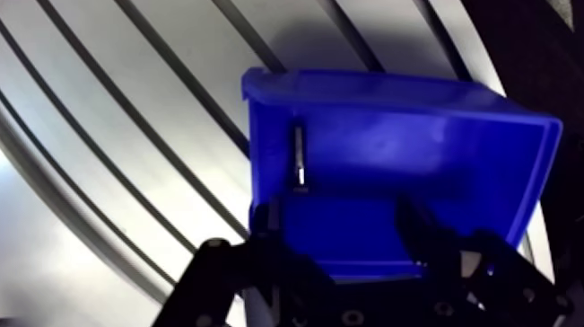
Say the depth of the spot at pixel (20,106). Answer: 22.2 centimeters.
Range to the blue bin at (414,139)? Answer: 22.5 centimeters.
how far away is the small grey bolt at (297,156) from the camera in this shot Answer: 22.4 centimeters.
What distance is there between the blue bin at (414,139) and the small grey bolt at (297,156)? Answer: 8.2 centimeters.
